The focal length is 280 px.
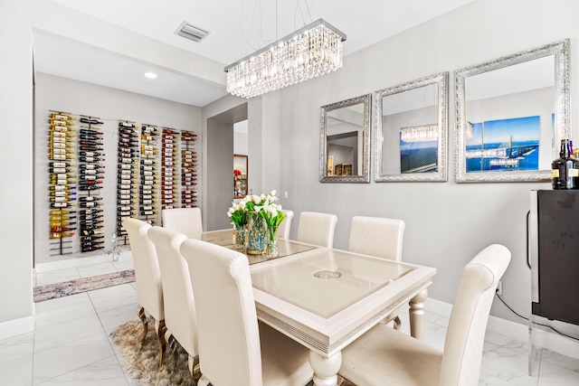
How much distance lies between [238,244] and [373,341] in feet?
3.96

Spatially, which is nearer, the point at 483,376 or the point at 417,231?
the point at 483,376

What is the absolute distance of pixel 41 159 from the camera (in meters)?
4.07

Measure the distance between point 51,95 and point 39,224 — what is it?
6.34 ft

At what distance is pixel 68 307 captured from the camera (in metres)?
2.82

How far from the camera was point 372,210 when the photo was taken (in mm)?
3180

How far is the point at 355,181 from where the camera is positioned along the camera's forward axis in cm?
331

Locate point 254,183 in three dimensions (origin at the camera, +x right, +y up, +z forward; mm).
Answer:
(-546, 156, 4340)

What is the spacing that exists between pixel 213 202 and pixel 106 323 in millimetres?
3480

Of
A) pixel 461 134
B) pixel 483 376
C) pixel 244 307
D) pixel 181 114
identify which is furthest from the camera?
pixel 181 114

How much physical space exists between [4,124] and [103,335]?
193cm

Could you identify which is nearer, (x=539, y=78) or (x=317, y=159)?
(x=539, y=78)

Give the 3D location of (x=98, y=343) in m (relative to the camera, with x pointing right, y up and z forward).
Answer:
(-1.51, -1.18, 2.18)

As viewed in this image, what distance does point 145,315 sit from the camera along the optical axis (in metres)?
2.18

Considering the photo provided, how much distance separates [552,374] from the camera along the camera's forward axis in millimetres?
1822

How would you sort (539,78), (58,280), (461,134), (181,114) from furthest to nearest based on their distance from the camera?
(181,114) → (58,280) → (461,134) → (539,78)

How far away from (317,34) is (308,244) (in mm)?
1626

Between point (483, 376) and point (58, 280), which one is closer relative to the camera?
point (483, 376)

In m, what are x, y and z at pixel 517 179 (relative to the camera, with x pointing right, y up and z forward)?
(1.80, 0.11, 2.18)

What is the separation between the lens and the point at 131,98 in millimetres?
4895

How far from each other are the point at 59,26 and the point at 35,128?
219 centimetres

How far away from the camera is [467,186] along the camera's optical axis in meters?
2.47

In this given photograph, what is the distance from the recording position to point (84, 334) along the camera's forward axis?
232 centimetres
